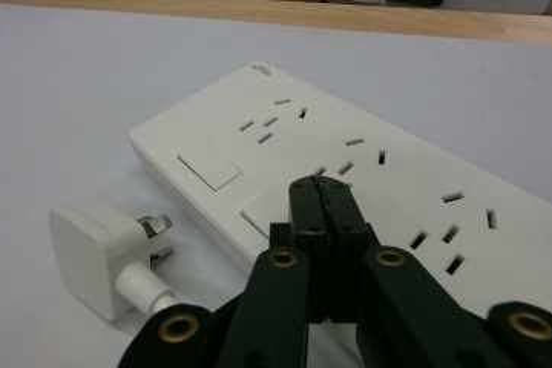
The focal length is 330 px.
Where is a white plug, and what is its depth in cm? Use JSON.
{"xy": [100, 239], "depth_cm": 10.3}
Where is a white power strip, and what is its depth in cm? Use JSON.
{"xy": [502, 247], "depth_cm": 10.5}
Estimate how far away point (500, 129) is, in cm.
17.3
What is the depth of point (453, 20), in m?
0.30
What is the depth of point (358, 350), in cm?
7.5
